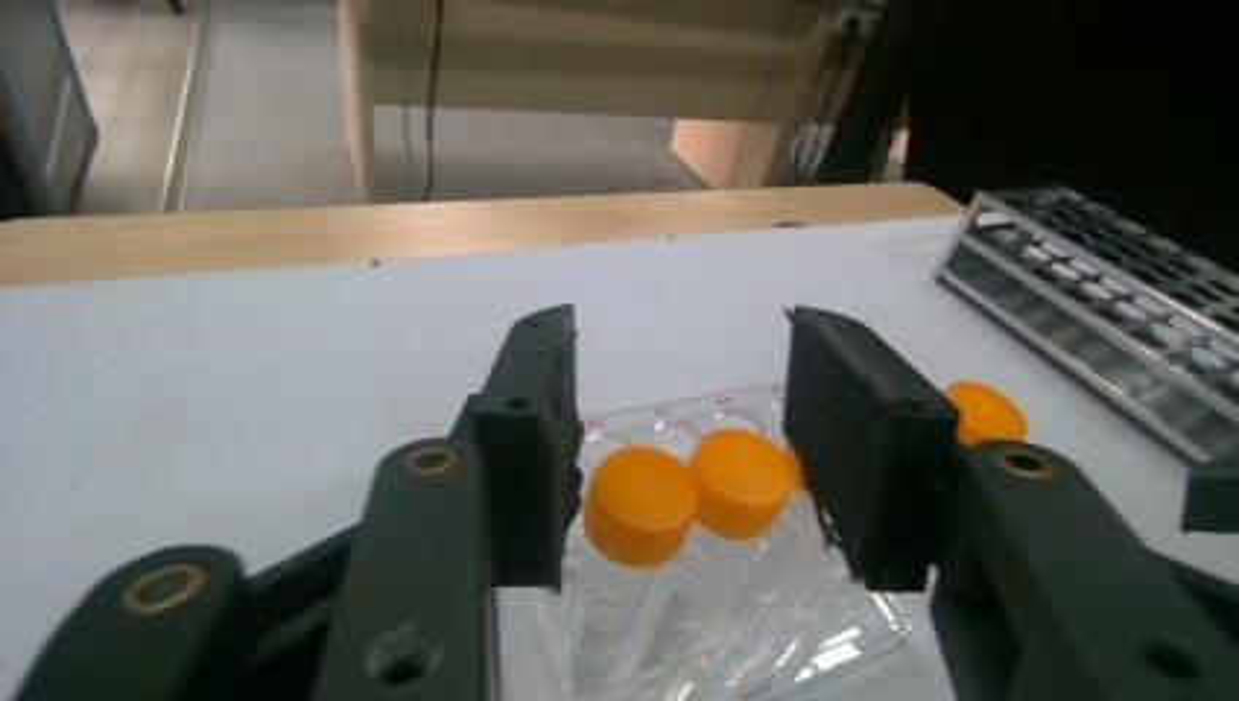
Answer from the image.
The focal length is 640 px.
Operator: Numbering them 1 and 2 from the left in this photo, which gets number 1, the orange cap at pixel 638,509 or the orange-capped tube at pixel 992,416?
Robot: The orange cap.
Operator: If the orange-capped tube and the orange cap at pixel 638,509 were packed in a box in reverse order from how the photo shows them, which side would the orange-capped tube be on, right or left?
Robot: Left.
